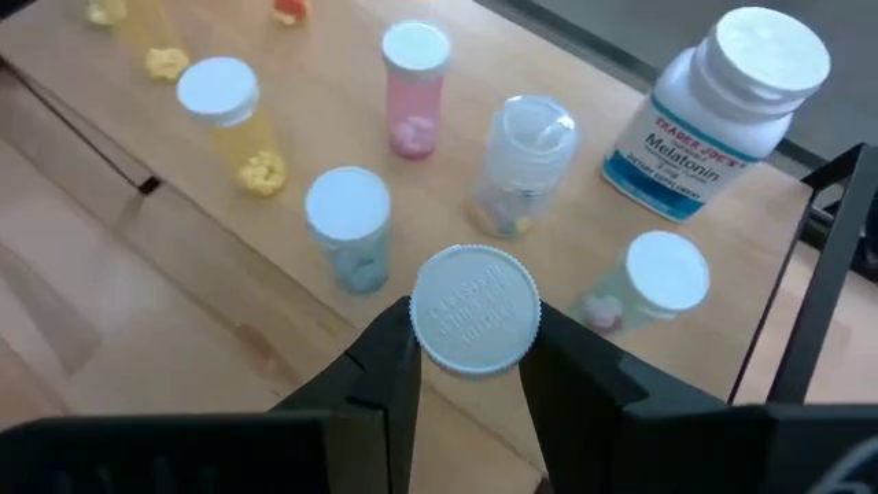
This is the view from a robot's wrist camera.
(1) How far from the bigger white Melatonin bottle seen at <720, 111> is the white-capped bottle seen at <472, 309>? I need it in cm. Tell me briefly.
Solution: Roughly 13.2 centimetres in a straight line.
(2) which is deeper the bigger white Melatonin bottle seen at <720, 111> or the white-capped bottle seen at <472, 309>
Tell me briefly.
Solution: I'd go with the bigger white Melatonin bottle.
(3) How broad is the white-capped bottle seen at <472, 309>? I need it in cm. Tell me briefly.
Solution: Probably around 2.6 centimetres.
